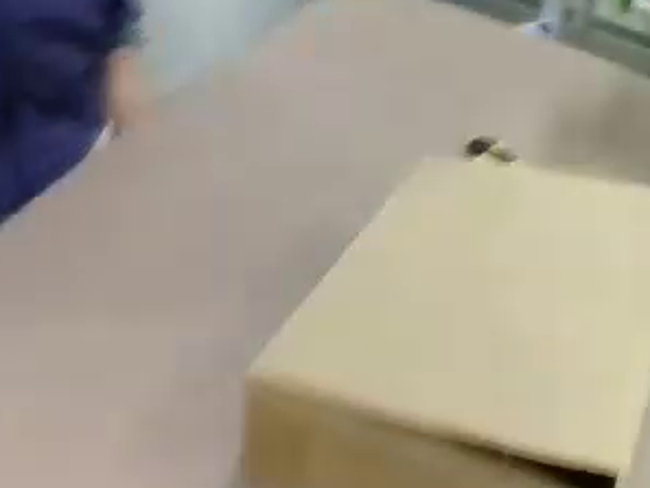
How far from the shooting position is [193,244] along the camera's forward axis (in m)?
0.56

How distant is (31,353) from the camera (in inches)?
18.47

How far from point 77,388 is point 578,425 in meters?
0.29

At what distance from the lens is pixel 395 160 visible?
0.68 meters

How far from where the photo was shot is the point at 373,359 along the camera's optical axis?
1.219 feet

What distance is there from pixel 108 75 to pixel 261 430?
0.41 m

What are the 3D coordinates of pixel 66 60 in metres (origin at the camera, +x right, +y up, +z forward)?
(-0.203, 0.143, 0.588)

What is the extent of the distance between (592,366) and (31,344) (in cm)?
33.3

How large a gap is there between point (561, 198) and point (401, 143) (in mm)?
246

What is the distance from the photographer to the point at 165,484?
0.41 metres

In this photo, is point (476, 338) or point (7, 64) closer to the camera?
point (476, 338)

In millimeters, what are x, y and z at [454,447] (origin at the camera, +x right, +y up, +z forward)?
(57, -92, 347)

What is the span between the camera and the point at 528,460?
34.2 centimetres

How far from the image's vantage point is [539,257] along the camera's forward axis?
0.43 meters

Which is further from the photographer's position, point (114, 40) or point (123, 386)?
point (114, 40)

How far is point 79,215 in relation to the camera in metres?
0.57

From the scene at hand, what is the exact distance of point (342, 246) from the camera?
0.58 metres

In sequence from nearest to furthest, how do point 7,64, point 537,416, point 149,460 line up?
point 537,416 < point 149,460 < point 7,64

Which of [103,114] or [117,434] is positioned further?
[103,114]

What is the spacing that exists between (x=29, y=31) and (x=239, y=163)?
0.664 feet

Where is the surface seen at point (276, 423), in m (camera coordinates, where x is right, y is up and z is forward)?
(-0.024, -0.087, 0.381)

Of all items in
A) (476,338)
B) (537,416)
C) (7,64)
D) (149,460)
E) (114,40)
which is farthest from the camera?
(114,40)
